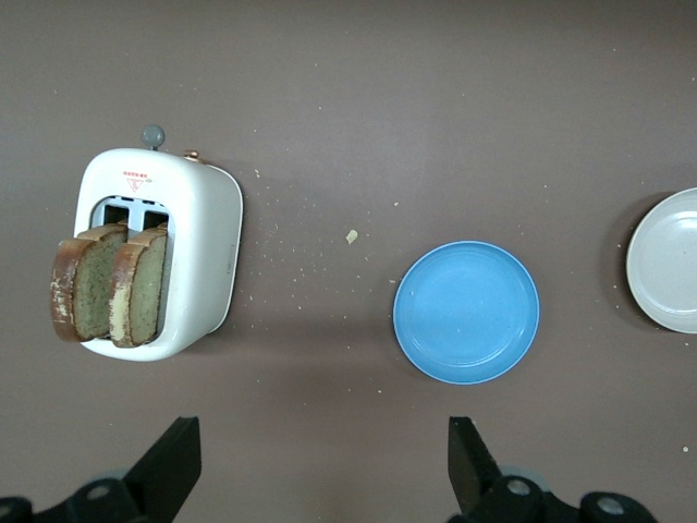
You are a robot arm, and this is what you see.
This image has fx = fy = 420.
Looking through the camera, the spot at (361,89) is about 56.4 centimetres away.
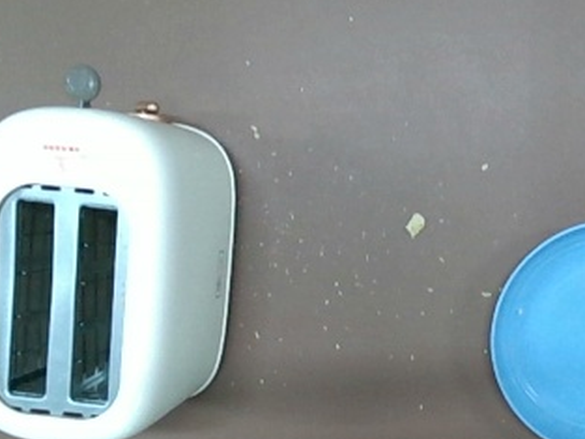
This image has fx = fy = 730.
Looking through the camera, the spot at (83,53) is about 65.4 centimetres away.
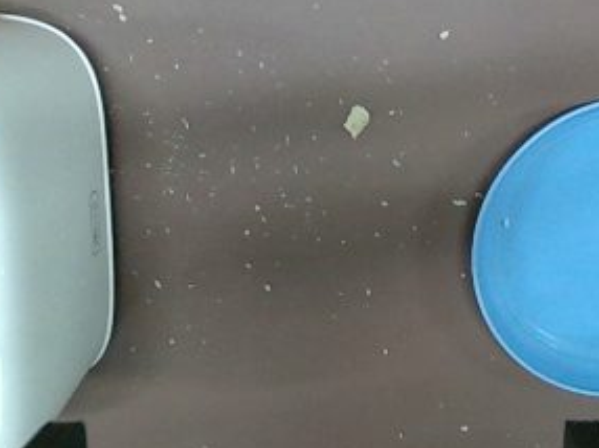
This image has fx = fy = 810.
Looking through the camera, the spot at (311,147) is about 50.5 centimetres away.
